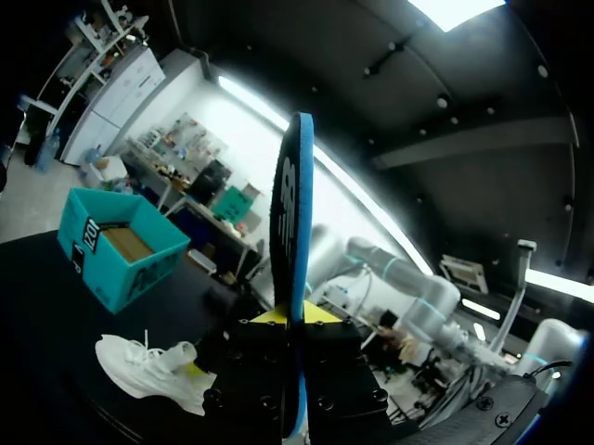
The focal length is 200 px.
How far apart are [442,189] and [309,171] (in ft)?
11.628

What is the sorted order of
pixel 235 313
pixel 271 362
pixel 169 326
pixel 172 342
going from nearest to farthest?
1. pixel 271 362
2. pixel 235 313
3. pixel 172 342
4. pixel 169 326

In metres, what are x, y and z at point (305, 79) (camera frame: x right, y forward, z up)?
(0.127, 2.531, 2.424)

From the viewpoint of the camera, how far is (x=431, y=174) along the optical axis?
8.437 feet

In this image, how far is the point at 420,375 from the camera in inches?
129.28

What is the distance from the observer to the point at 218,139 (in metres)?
2.902

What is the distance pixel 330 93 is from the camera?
255.0cm

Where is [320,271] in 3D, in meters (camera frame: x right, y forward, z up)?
(0.040, 0.339, -0.077)

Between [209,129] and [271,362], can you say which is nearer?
[271,362]

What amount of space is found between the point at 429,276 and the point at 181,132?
377.2cm

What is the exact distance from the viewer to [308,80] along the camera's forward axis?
2.533 metres

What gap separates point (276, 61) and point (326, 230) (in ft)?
11.366

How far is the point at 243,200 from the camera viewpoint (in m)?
2.756

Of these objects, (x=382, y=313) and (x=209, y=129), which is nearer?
(x=209, y=129)

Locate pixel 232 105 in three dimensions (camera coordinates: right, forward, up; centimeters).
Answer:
(-119.8, 293.8, 224.1)

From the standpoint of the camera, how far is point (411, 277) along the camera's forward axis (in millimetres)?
507

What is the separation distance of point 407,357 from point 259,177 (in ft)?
14.227

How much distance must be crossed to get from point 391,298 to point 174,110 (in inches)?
232.97

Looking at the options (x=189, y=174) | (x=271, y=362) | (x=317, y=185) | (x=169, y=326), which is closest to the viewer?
(x=271, y=362)

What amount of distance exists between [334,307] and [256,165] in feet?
9.635

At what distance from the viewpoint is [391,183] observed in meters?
3.463

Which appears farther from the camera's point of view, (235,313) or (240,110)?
(240,110)

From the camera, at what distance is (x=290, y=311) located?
0.094m
